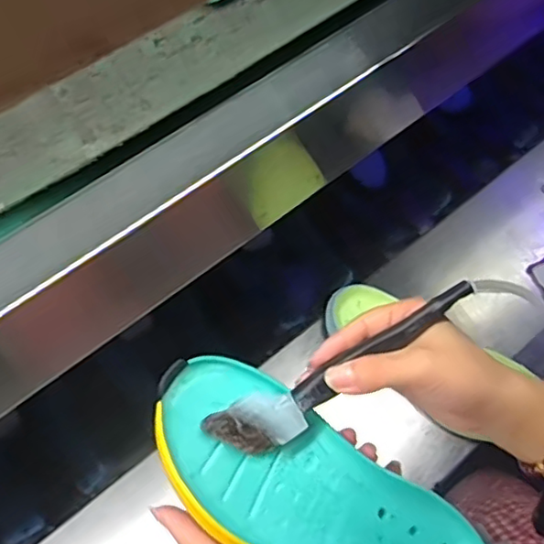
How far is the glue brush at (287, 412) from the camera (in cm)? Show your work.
Edges: (204, 433), (473, 290)
Physical size parallel to the image plane ≈ 17.6 cm
Size in the image = √((473 − 204)² + (433 − 290)²) = 305 px
Focal length ≈ 620 px
Depth = focal length × physical size ÷ size in the image = 620 × 17.6 ÷ 305 = 35.8 cm
